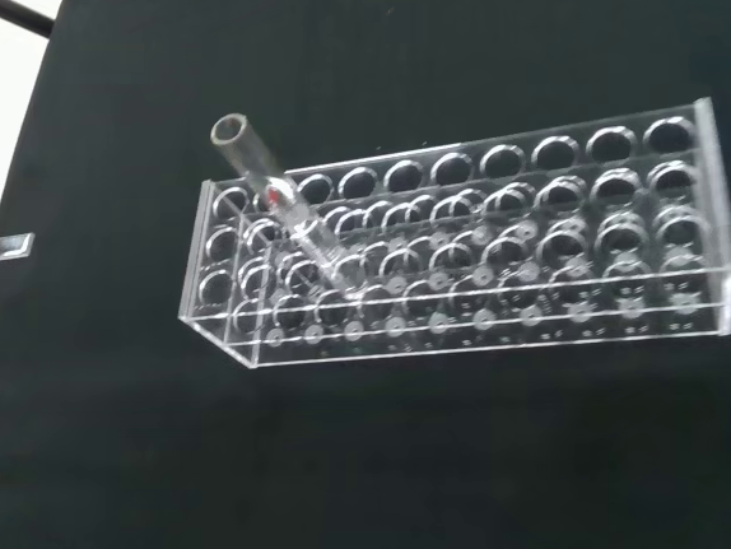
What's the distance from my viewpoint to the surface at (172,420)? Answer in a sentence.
Measured from the camera, the surface at (172,420) is 441 mm away.

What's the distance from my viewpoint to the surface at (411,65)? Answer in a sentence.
Measured from the camera, the surface at (411,65) is 495 mm away.

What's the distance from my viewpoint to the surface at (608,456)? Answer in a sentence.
Measured from the camera, the surface at (608,456) is 350 mm away.

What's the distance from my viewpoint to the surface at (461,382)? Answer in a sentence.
Measured from the camera, the surface at (461,382) is 390 mm away.

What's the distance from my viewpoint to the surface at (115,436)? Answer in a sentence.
Measured from the camera, the surface at (115,436) is 450 mm away.

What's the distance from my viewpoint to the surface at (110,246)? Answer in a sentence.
Measured from the camera, the surface at (110,246) is 520 mm away.

